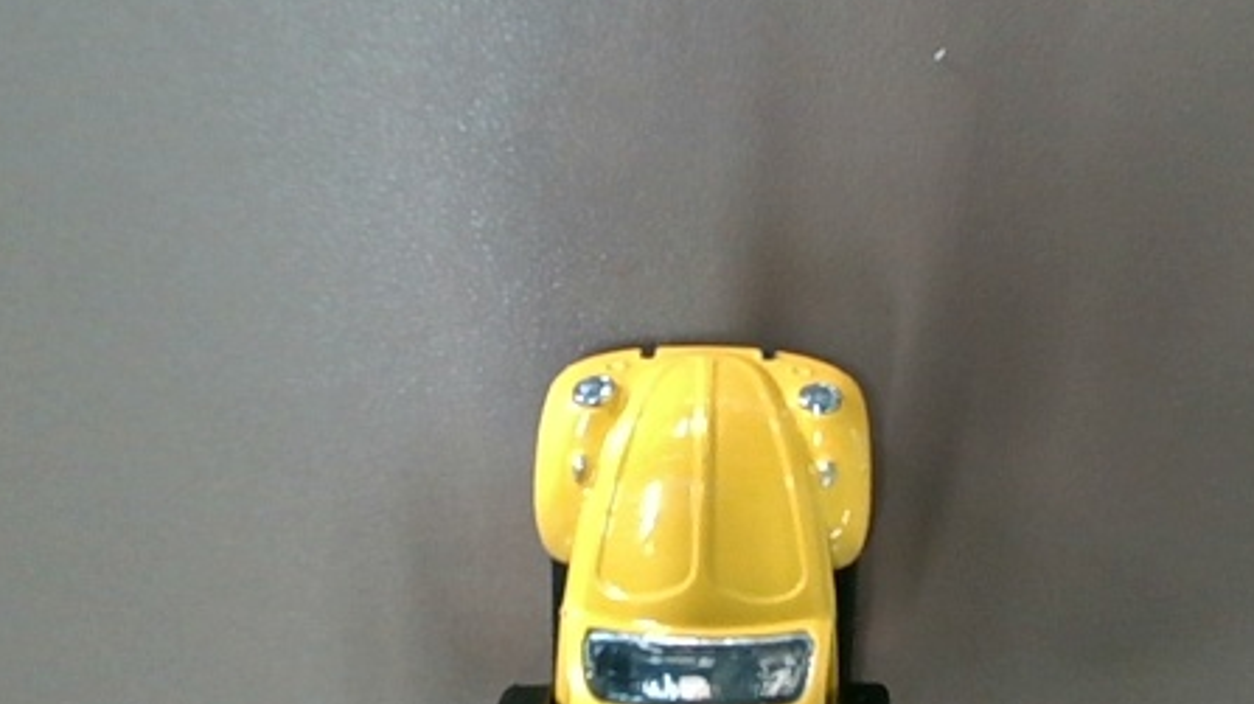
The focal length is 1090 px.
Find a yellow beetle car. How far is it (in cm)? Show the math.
Pixel: (699, 472)
Edge pixels: (556, 670), (837, 670)
Size in the image = 837 − 556 = 281 px
Actual size ≈ 3.5 cm
Depth = focal length × actual size / size in the image = 1090 × 3.5 / 281 = 13.6 cm
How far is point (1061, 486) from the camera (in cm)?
16.8
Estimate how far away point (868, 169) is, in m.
0.16
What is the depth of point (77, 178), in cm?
15.6
